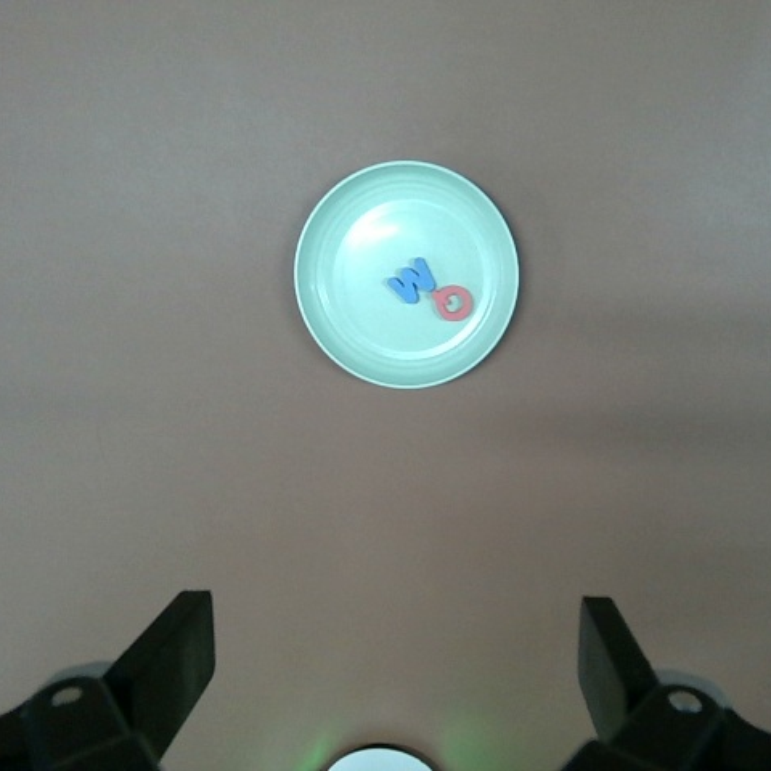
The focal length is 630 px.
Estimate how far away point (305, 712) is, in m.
0.69
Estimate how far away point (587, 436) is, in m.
0.61
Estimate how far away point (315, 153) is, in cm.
55.1
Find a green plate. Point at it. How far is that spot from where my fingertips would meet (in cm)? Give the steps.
Where the fingertips would meet: at (398, 627), depth: about 16.4 cm
Green plate: at (339, 297), depth: about 57.4 cm
Ahead = object depth - fingertip depth = 57.4 - 16.4 = 41.0 cm
Right of the fingertips: about -7.9 cm
Down from the fingertips: about -14.9 cm
Straight-line distance = sqrt(ahead^2 + right^2 + down^2) = sqrt(41.0^2 + (-7.9)^2 + (-14.9)^2) = 44.3 cm
